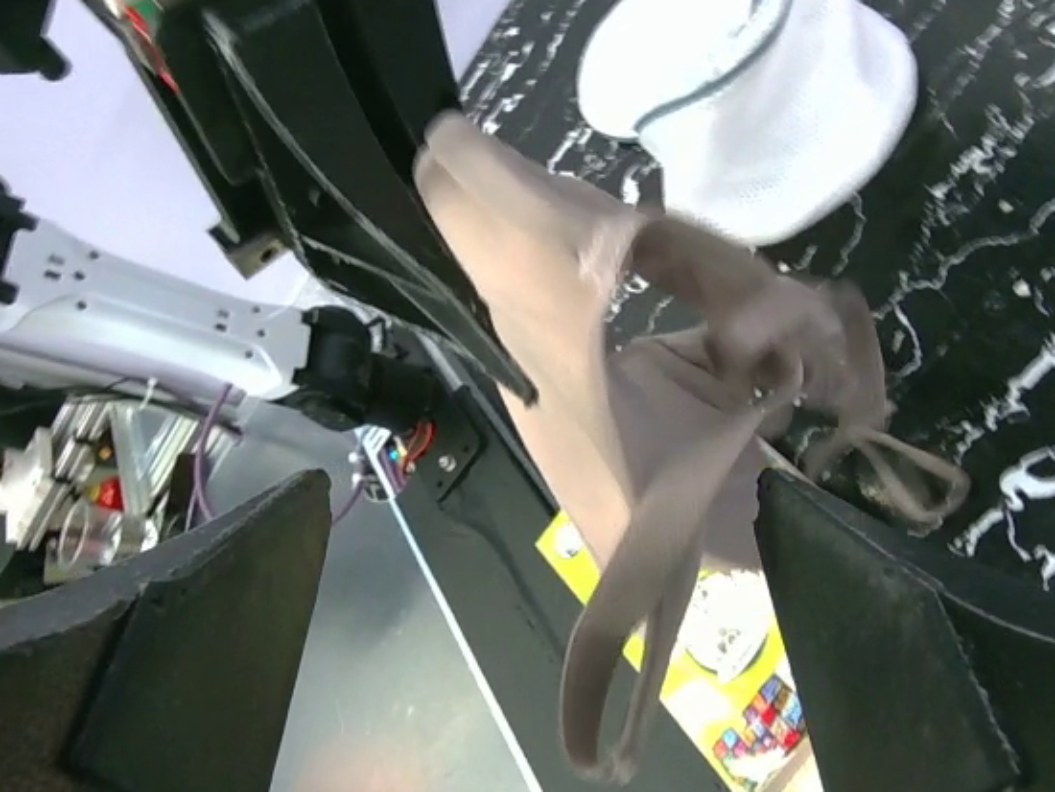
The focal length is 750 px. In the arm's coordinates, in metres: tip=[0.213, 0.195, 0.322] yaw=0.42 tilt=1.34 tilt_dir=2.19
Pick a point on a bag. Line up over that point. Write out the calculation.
Bag: pixel (528, 240)
Going straight down, the gripper lands at: (952, 604)
Gap right in the image: about 0.000 m
Gap up in the image: about 0.054 m
Image right, in the arm's axes = (cos(yaw), sin(yaw)) = (cos(0.42), sin(0.42)) = (0.913, 0.408)
Image up, in the arm's axes = (-sin(yaw), cos(yaw)) = (-0.408, 0.913)
Move = gap right * image right + gap up * image up = 0.000 * (0.913, 0.408) + 0.054 * (-0.408, 0.913) = (-0.022, 0.049) m
New position = tip + move = (0.213, 0.195) + (-0.022, 0.049) = (0.191, 0.244) m
Distance to move = sqrt((-0.022)^2 + 0.049^2) = 0.054 m
Lined up to begin with (within 0.02 m)? 0.054 >= 0.02, so no
